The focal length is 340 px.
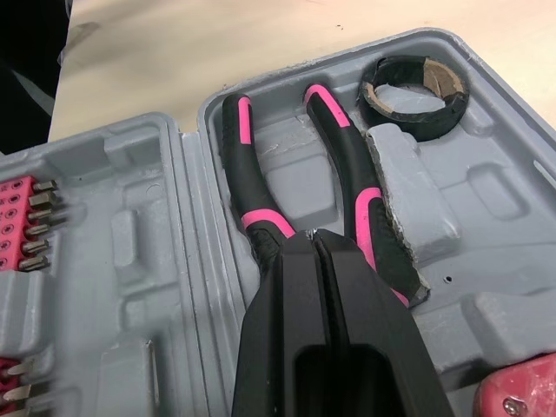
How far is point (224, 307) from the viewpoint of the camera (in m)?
0.109

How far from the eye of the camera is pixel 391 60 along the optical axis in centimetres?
15.2

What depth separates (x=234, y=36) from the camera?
0.213m

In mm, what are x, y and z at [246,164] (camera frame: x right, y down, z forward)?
(-14, -17, 129)

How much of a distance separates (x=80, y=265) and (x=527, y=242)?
0.161 metres

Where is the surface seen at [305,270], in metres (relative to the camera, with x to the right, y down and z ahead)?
(0.005, 0.013, 0.072)

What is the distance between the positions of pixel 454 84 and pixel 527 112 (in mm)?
31

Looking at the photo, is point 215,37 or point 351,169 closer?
point 351,169

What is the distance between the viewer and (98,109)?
19.7 centimetres

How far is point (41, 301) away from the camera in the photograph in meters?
0.120

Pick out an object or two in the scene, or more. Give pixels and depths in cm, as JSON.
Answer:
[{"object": "tape roll", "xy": [408, 122], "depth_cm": 13.4}, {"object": "pliers", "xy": [340, 155], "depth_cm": 13.1}]

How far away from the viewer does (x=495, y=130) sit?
132 millimetres

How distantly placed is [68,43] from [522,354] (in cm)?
31.3

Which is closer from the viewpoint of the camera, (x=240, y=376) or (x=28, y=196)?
(x=240, y=376)

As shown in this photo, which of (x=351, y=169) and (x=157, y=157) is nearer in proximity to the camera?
(x=351, y=169)

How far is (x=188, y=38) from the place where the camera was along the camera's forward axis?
220 mm

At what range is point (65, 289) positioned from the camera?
128mm

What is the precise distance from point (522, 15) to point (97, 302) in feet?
0.819
